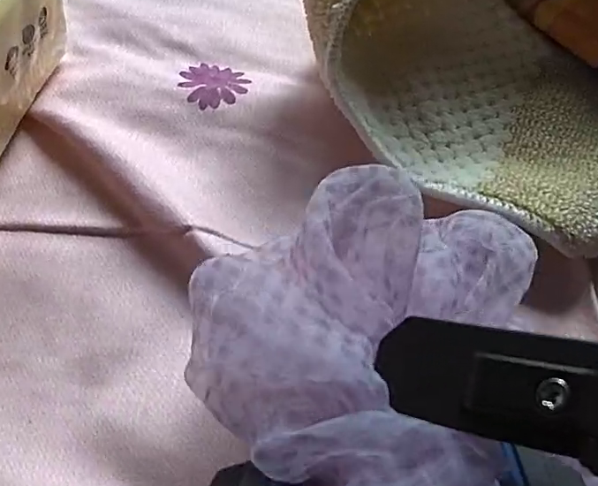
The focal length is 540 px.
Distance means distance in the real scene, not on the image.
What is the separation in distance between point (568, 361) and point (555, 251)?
0.094 m

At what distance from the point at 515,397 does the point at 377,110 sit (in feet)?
0.398

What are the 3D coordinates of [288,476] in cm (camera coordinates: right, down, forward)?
(-0.3, 4.1, 9.1)

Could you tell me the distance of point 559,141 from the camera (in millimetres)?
167

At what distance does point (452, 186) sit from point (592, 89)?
0.253 ft

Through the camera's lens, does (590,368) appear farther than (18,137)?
No

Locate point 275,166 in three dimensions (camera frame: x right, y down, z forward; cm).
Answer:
(-0.8, -2.3, 16.4)

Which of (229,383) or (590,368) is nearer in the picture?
(590,368)

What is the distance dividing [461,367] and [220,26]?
6.39 inches

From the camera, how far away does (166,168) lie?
0.156 m

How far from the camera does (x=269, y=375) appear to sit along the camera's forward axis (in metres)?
0.096

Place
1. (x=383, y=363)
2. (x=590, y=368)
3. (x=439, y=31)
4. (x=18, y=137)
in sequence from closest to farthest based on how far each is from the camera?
1. (x=590, y=368)
2. (x=383, y=363)
3. (x=18, y=137)
4. (x=439, y=31)

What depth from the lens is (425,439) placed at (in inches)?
3.45

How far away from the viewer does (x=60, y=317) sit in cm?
13.2

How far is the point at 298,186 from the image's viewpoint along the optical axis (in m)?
0.161

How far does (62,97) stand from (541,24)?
0.569 feet

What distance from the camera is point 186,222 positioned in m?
0.146

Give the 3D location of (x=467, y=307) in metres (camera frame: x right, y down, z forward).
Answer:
(0.034, 0.013, 0.106)

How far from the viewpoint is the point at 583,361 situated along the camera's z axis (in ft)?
0.231

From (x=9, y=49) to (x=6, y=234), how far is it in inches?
2.07

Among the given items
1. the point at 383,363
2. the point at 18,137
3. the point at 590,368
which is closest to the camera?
the point at 590,368

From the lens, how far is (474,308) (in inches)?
4.16

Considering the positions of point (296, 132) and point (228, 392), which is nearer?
point (228, 392)
